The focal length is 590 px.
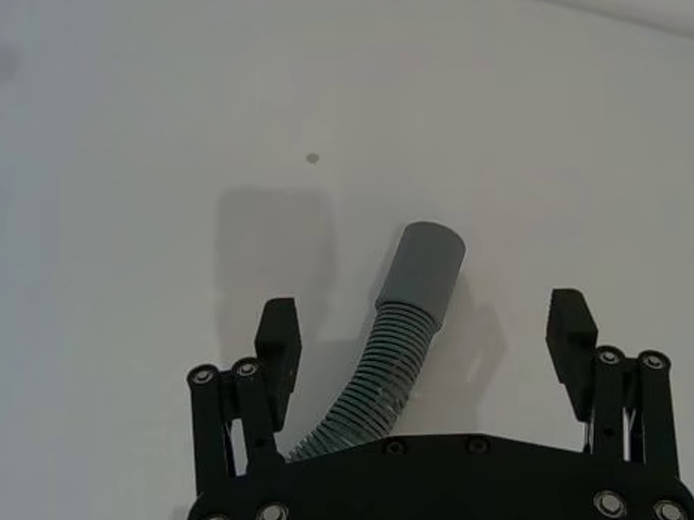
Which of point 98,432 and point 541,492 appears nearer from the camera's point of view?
point 541,492

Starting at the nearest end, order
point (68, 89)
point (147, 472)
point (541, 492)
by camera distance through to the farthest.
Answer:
point (541, 492) < point (147, 472) < point (68, 89)

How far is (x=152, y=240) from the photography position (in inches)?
10.58

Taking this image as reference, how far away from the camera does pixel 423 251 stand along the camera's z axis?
22.7cm

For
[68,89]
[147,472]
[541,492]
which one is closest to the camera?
[541,492]

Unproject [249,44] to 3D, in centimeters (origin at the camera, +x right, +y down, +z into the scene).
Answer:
(-5.2, -11.6, 31.6)

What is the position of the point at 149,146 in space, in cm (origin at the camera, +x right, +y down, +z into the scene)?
(-9.4, -5.5, 28.9)

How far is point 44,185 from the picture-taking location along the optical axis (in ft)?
0.91

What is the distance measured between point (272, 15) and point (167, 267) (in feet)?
0.51

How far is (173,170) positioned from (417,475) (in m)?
0.22

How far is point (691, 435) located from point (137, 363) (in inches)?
8.93

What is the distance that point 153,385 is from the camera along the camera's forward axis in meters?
0.24

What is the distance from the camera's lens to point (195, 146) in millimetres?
290

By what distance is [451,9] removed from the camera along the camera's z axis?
327mm

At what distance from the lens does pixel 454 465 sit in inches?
4.31

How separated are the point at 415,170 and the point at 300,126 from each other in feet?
0.20

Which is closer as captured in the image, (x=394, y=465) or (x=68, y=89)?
(x=394, y=465)

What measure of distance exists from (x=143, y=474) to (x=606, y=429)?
17.1 cm

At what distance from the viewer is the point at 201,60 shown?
31.1 cm

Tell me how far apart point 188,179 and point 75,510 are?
0.470 ft

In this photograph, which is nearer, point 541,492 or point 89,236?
point 541,492

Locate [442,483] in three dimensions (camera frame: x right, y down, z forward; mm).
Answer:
(17, 40, 107)

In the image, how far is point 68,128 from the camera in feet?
0.95
